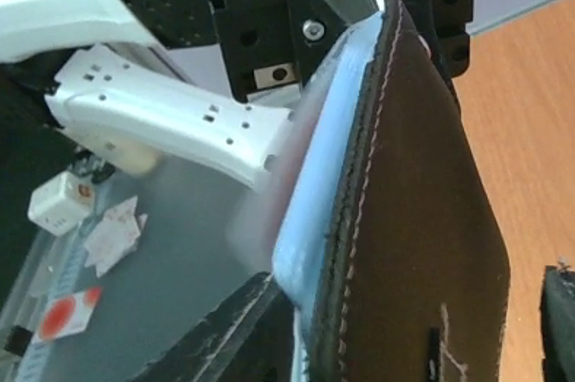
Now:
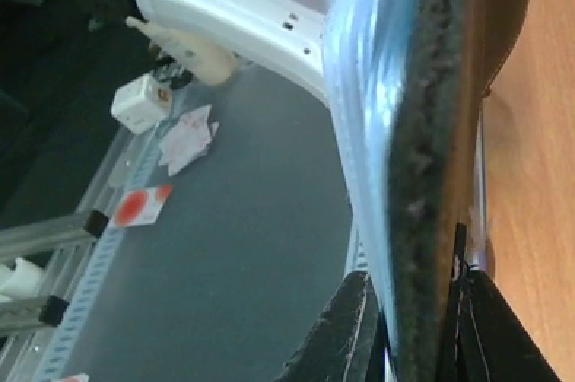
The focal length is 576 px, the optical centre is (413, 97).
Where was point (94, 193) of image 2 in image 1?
[13, 307]
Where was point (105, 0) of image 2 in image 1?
[17, 112]
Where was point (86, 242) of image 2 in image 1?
[8, 363]
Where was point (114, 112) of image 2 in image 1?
[32, 216]
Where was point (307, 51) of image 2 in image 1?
[230, 141]
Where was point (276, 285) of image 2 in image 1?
hidden
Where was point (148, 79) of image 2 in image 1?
[66, 176]
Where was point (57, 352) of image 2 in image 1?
out of view
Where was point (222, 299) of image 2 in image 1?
out of view
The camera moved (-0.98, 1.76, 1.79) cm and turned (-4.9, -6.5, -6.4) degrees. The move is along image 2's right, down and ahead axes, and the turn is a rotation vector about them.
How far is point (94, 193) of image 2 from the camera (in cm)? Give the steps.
In image 1: (13, 307)
Lens distortion: too large to triangulate
Estimated depth ≈ 79.4 cm
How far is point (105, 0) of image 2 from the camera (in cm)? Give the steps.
In image 1: (17, 112)
Lens distortion: too large to triangulate
Estimated depth ≈ 46.0 cm
